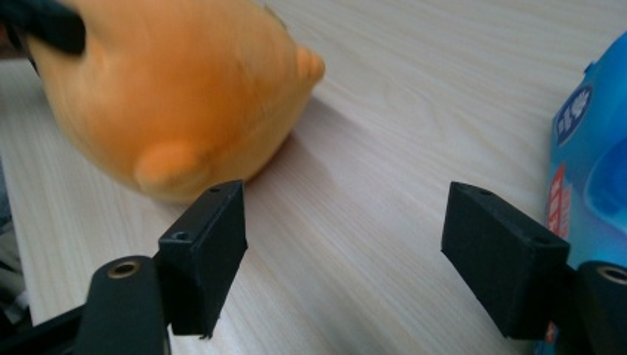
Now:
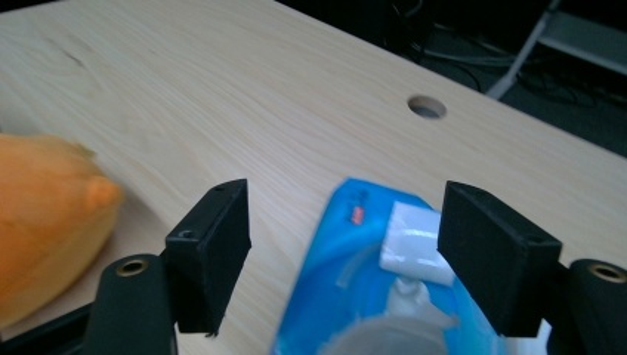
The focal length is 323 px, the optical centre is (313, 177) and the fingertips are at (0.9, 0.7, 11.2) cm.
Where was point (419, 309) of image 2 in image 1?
out of view
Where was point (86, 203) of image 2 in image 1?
[298, 68]
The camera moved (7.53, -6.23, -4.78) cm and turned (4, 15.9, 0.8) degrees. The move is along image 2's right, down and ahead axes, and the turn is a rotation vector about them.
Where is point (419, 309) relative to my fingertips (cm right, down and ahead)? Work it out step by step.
In image 1: out of view, so can't triangulate
Estimated depth ≈ 15.8 cm
Right of the camera = (x − centre x) × depth ÷ focal length = (419 − 313) × 15.8 ÷ 323 = 5.2 cm
Down from the camera = (y − centre y) × depth ÷ focal length = (309 − 177) × 15.8 ÷ 323 = 6.5 cm
Offset = (right, down, depth) − fingertips = (5.2, 6.5, 15.8) − (0.9, 0.7, 11.2) = (4.3, 5.8, 4.6) cm
Between the fingers? no
